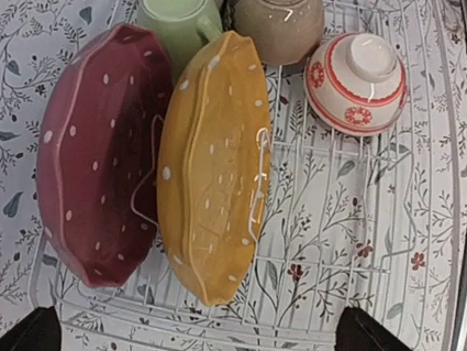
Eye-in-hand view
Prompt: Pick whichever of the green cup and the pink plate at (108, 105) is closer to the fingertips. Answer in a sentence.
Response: The pink plate is the closer one.

